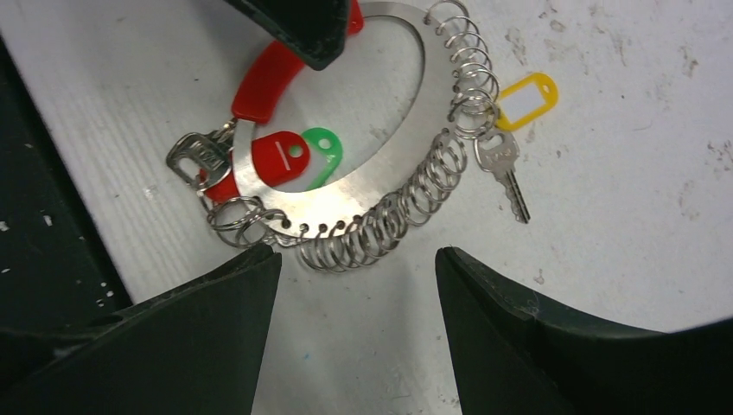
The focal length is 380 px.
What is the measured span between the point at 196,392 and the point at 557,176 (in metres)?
0.20

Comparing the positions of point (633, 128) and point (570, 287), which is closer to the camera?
point (570, 287)

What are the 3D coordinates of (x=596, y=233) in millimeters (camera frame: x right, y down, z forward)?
(134, 16, 214)

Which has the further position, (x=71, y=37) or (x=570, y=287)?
(x=570, y=287)

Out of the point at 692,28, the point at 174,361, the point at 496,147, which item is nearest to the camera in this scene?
the point at 174,361

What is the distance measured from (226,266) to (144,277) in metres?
0.06

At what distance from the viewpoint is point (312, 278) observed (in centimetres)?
17.0

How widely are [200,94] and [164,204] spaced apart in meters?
0.05

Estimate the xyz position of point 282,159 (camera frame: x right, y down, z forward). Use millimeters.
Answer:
(-36, -21, 167)

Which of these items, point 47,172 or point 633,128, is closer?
point 47,172

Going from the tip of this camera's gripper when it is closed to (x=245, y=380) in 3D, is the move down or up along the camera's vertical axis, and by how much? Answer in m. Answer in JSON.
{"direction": "down", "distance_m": 0.034}

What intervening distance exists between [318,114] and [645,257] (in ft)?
0.69

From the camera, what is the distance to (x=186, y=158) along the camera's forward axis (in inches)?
6.26

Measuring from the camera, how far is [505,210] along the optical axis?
199 mm

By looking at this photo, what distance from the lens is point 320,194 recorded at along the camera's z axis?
0.17m

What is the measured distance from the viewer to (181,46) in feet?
0.53

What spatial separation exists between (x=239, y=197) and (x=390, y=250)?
73 mm

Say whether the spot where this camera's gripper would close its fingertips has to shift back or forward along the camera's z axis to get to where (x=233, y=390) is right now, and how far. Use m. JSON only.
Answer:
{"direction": "back", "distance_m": 0.049}

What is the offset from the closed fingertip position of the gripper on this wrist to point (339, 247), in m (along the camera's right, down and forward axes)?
(-0.008, 0.001, 0.024)

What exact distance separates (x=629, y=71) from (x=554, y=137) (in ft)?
0.25

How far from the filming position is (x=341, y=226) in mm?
174

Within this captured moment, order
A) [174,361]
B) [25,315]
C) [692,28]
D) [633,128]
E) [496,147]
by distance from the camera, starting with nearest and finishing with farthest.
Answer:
[174,361] → [25,315] → [496,147] → [633,128] → [692,28]

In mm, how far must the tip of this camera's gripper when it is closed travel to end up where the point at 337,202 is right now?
33

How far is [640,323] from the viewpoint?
218 mm

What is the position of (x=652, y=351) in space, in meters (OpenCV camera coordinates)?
(0.034, 0.017, 0.044)

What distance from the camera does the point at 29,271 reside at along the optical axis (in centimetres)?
14.1

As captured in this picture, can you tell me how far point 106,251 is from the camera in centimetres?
15.0
